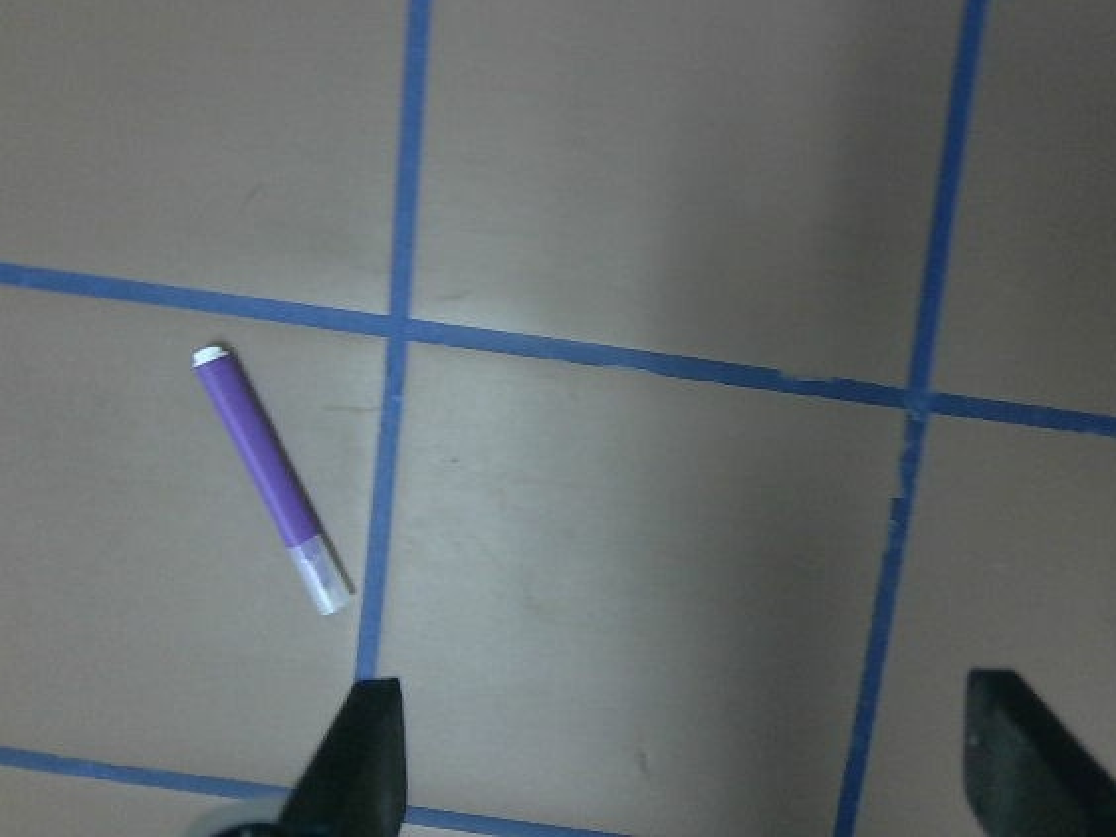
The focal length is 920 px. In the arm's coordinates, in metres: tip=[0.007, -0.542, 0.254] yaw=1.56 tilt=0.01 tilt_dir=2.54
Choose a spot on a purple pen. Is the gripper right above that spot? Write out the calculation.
Purple pen: pixel (221, 375)
Going straight down, the gripper lands at: (635, 428)
Gap right in the picture ≈ -0.187 m
Gap up in the picture ≈ 0.031 m
Picture right, in the arm's axes = (cos(yaw), sin(yaw)) = (cos(1.56), sin(1.56)) = (0.011, 1.000)
Picture up, in the arm's axes = (-sin(yaw), cos(yaw)) = (-1.000, 0.011)
Move = gap right · picture right + gap up · picture up = -0.187 · (0.011, 1.000) + 0.031 · (-1.000, 0.011) = (-0.033, -0.187) m
New position = tip + move = (0.007, -0.542) + (-0.033, -0.187) = (-0.026, -0.729) m
Distance to move = √((-0.033)² + (-0.187)²) = 0.190 m
Lined up (within 0.02 m)? 0.190 ≥ 0.02, so no
